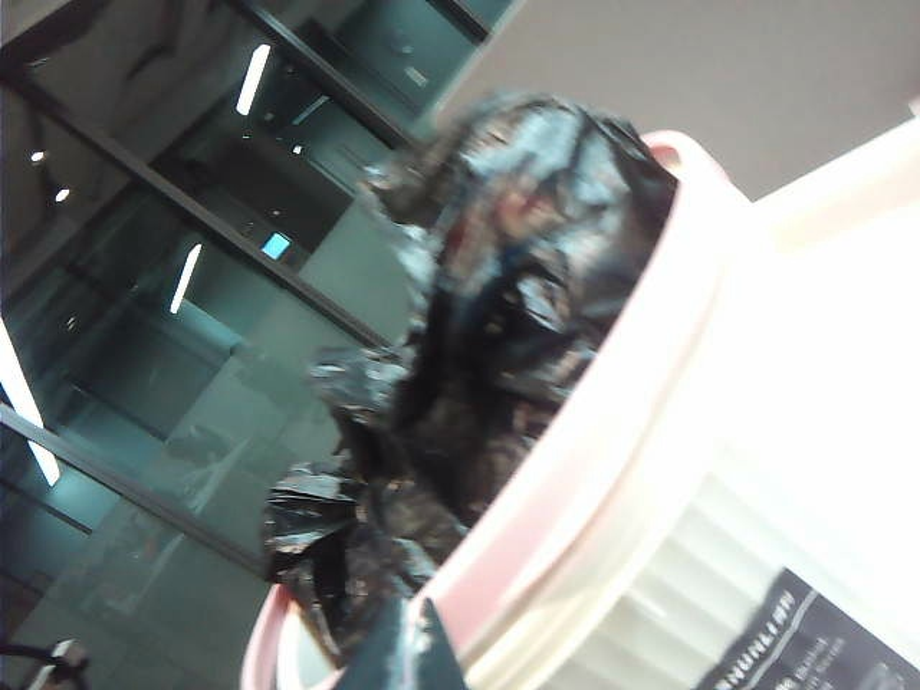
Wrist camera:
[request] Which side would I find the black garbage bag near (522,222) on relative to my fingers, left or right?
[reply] Right.
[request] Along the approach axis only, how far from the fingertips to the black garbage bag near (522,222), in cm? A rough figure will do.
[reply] 11 centimeters.
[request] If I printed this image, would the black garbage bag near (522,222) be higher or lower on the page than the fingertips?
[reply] Higher.
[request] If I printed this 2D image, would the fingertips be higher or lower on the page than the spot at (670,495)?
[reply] Lower.
